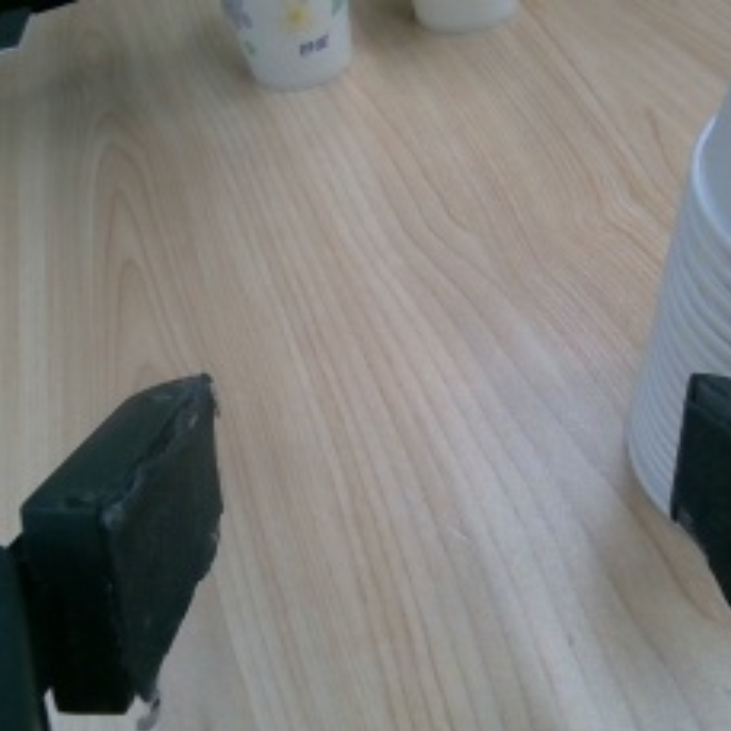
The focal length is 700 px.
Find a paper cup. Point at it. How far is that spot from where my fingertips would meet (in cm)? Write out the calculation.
Where the fingertips would meet: at (446, 423), depth ~ 11.2 cm
Paper cup: at (282, 68), depth ~ 33.3 cm
Forward = object depth - fingertip depth = 33.3 - 11.2 = 22.1 cm
Right of the fingertips ~ -6.1 cm
Down from the fingertips ~ -15.8 cm
Straight-line distance = sqrt(forward**2 + right**2 + down**2) = sqrt(22.1**2 + (-6.1)**2 + (-15.8)**2) = 27.8 cm
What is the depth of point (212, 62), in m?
0.366
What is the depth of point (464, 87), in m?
0.320
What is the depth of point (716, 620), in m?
0.172
